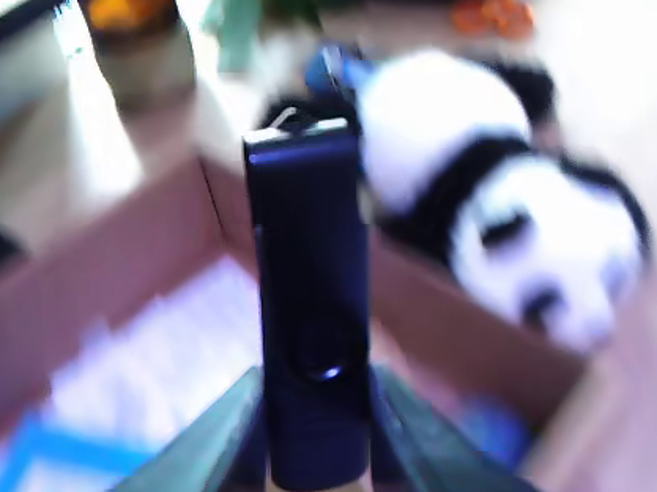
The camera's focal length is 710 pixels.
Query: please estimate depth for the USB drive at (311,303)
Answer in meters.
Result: About 0.115 m.
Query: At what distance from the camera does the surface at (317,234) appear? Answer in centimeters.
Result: About 11.1 cm.
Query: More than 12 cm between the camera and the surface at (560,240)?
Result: Yes.
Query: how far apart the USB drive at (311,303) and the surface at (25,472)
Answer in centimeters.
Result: About 22.4 cm.
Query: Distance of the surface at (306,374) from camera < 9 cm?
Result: No.
